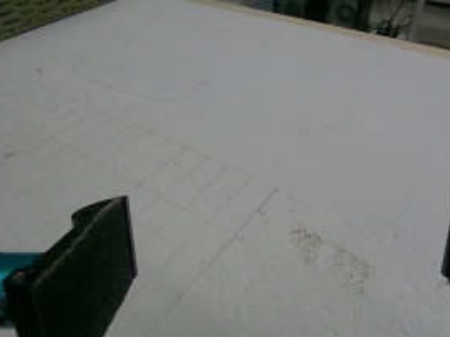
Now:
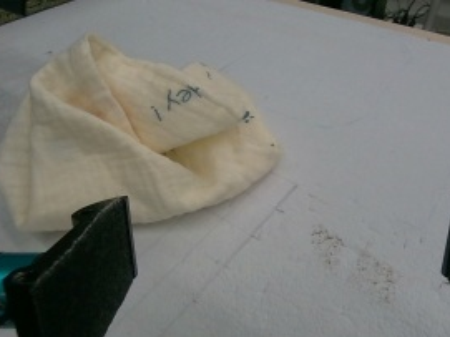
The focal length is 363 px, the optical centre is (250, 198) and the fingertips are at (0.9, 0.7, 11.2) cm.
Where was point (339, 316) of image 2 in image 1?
[317, 308]
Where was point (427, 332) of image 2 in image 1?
[400, 320]
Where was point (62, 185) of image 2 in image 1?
[49, 191]
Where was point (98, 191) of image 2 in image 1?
[86, 194]
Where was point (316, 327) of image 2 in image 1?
[295, 319]
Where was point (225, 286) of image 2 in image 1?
[209, 284]
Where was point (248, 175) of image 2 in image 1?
[230, 179]
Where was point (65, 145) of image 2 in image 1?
[54, 154]
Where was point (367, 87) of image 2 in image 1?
[344, 94]
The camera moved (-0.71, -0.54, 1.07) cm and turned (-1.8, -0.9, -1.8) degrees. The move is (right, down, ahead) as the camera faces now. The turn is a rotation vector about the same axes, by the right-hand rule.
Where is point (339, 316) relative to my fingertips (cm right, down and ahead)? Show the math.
In image 1: (317, 308)
Lens distortion: small
Without the rotation = (317, 308) rotated by (1.8, 0.9, 1.8) degrees = (319, 298)
Shift in x = 319 - 339 = -20 px
Pixels from centre = 319 - 250 = 69 px
Depth = (focal length * move right - pixels from centre * move ahead) / shift = (363 * (-0.71) - 69 * 1.07) / (-20) = (-257.73 - 73.83) / (-20) = -331.56 / (-20) = 16.6 cm
Right of the camera = (x - centre x) * depth / focal length = (339 - 250) * 16.6 / 363 = 4.1 cm
Down from the camera = (y - centre y) * depth / focal length = (316 - 198) * 16.6 / 363 = 5.4 cm
Offset = (right, down, depth) - fingertips = (4.1, 5.4, 16.6) - (0.9, 0.7, 11.2) = (3.2, 4.7, 5.4) cm
Between the fingers? no
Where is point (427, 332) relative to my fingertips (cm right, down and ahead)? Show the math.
In image 1: (400, 320)
Lens distortion: small
Without the rotation = (400, 320) rotated by (1.8, 0.9, 1.8) degrees = (401, 313)
Shift in x = 401 - 427 = -26 px
Pixels from centre = 401 - 250 = 151 px
Depth = (focal length * move right - pixels from centre * move ahead) / shift = (363 * (-0.71) - 151 * 1.07) / (-26) = (-257.73 - 161.57) / (-26) = -419.3 / (-26) = 16.1 cm
Right of the camera ≈ 8.0 cm
Down from the camera ≈ 6.1 cm
Offset = (right, down, depth) - fingertips = (8.0, 6.1, 16.1) - (0.9, 0.7, 11.2) = (7.1, 5.4, 4.9) cm
Between the fingers? no
